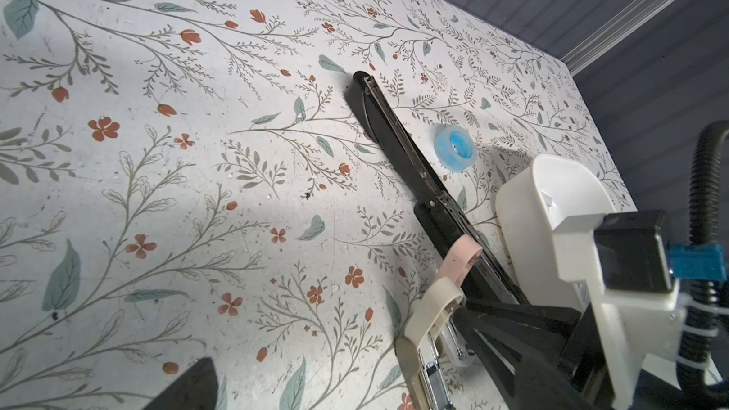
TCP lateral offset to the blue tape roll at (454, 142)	11.3 cm to the right
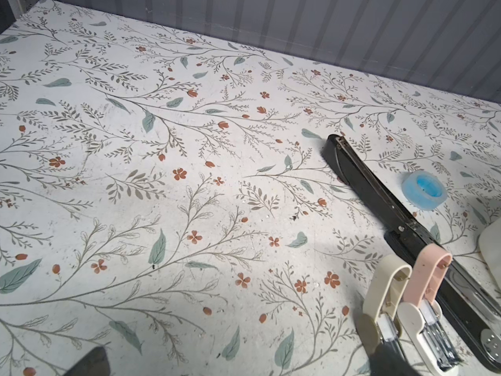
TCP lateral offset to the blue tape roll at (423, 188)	26.4 cm to the right
